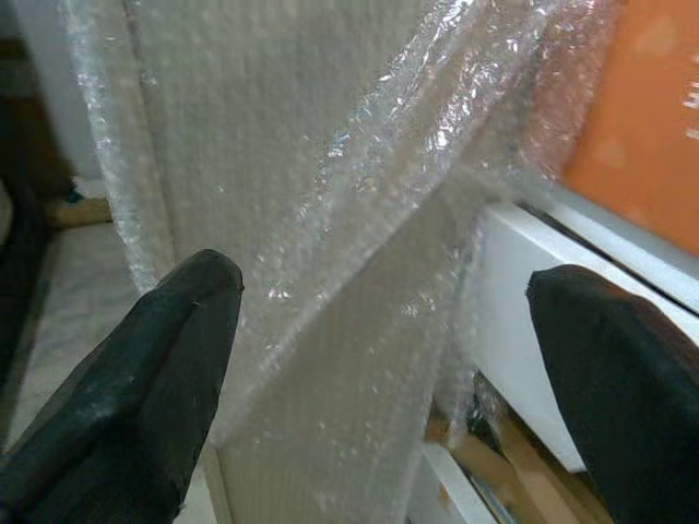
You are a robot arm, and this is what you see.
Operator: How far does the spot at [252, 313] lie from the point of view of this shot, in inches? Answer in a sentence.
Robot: The spot at [252, 313] lies at roughly 10.2 inches from the camera.
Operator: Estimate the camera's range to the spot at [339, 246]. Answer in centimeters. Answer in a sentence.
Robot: The distance from the camera to the spot at [339, 246] is 24.6 centimeters.
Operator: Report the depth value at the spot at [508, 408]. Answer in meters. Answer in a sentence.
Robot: The spot at [508, 408] appears at a camera distance of 0.361 meters.
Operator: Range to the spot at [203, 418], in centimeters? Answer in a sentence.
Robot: The estimated depth of the spot at [203, 418] from the camera is 7.8 centimeters.
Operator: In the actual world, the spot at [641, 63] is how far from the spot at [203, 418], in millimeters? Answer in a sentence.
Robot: The distance of the spot at [641, 63] from the spot at [203, 418] is about 245 millimeters.
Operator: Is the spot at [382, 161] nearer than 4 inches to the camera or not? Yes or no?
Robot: no
